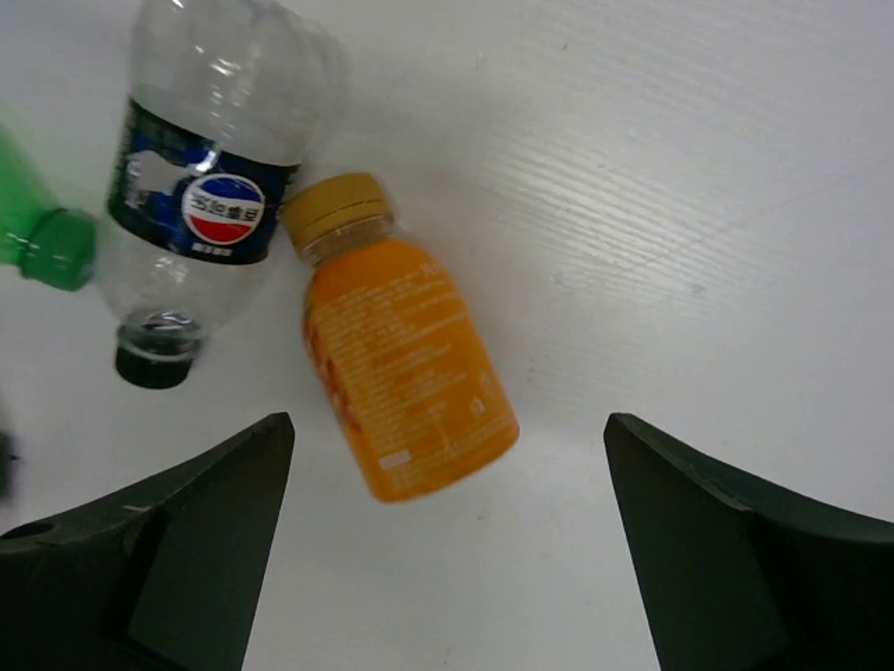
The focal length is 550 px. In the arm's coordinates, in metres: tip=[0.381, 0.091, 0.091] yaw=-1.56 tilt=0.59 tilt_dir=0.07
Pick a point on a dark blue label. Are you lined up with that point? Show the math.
Dark blue label: pixel (203, 203)
Where the gripper would land: (451, 376)
Gap right in the picture ≈ -0.082 m
Gap up in the picture ≈ 0.058 m
Picture right, in the arm's axes = (cos(yaw), sin(yaw)) = (cos(-1.56), sin(-1.56)) = (0.011, -1.000)
Picture up, in the arm's axes = (-sin(yaw), cos(yaw)) = (1.000, 0.011)
Move = gap right · picture right + gap up · picture up = -0.082 · (0.011, -1.000) + 0.058 · (1.000, 0.011) = (0.057, 0.083) m
Goal = tip + move = (0.381, 0.091) + (0.057, 0.083) = (0.438, 0.174) m
Distance to move = √(0.057² + 0.083²) = 0.101 m
Lined up (within 0.02 m)? 0.101 ≥ 0.02, so no
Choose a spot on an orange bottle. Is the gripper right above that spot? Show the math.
Orange bottle: pixel (396, 348)
Where the gripper would land: (451, 376)
Gap right in the picture ≈ -0.019 m
Gap up in the picture ≈ 0.009 m
Picture right, in the arm's axes = (cos(yaw), sin(yaw)) = (cos(-1.56), sin(-1.56)) = (0.011, -1.000)
Picture up, in the arm's axes = (-sin(yaw), cos(yaw)) = (1.000, 0.011)
Move = gap right · picture right + gap up · picture up = -0.019 · (0.011, -1.000) + 0.009 · (1.000, 0.011) = (0.009, 0.019) m
Goal = tip + move = (0.381, 0.091) + (0.009, 0.019) = (0.390, 0.110) m
Distance to move = √(0.009² + 0.019²) = 0.021 m
Lined up (within 0.02 m)? 0.021 ≥ 0.02, so no
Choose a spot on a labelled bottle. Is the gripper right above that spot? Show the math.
Labelled bottle: pixel (233, 77)
Where the gripper would land: (451, 376)
Gap right in the picture ≈ -0.066 m
Gap up in the picture ≈ 0.096 m
Picture right, in the arm's axes = (cos(yaw), sin(yaw)) = (cos(-1.56), sin(-1.56)) = (0.011, -1.000)
Picture up, in the arm's axes = (-sin(yaw), cos(yaw)) = (1.000, 0.011)
Move = gap right · picture right + gap up · picture up = -0.066 · (0.011, -1.000) + 0.096 · (1.000, 0.011) = (0.095, 0.067) m
Goal = tip + move = (0.381, 0.091) + (0.095, 0.067) = (0.476, 0.158) m
Distance to move = √(0.095² + 0.067²) = 0.116 m
Lined up (within 0.02 m)? 0.116 ≥ 0.02, so no
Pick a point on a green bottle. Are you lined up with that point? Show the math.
Green bottle: pixel (48, 241)
Where the gripper would land: (451, 376)
Gap right in the picture ≈ -0.162 m
Gap up in the picture ≈ 0.045 m
Picture right, in the arm's axes = (cos(yaw), sin(yaw)) = (cos(-1.56), sin(-1.56)) = (0.011, -1.000)
Picture up, in the arm's axes = (-sin(yaw), cos(yaw)) = (1.000, 0.011)
Move = gap right · picture right + gap up · picture up = -0.162 · (0.011, -1.000) + 0.045 · (1.000, 0.011) = (0.043, 0.162) m
Goal = tip + move = (0.381, 0.091) + (0.043, 0.162) = (0.424, 0.253) m
Distance to move = √(0.043² + 0.162²) = 0.168 m
Lined up (within 0.02 m)? 0.168 ≥ 0.02, so no
